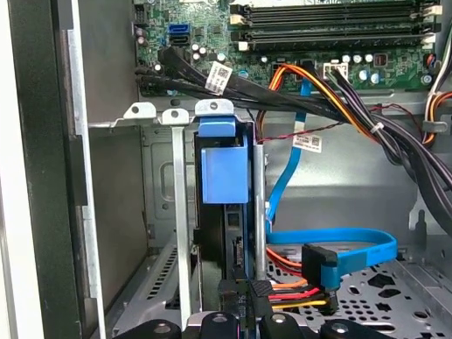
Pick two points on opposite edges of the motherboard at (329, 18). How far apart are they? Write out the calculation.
True span ≈ 23.8 cm
Opposite edges: (135, 18), (438, 18)
Apparent span = 438 - 135 = 303 px
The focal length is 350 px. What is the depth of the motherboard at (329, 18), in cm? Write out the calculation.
Distance from the camera = focal length × true span / apparent span = 350 × 23.8 / 303 = 27.5 cm
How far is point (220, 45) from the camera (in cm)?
28.8
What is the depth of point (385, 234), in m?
0.18
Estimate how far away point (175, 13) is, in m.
0.29
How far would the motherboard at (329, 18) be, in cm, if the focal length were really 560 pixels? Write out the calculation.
Distance from the camera = focal length × true span / apparent span = 560 × 23.8 / 303 = 44.0 cm
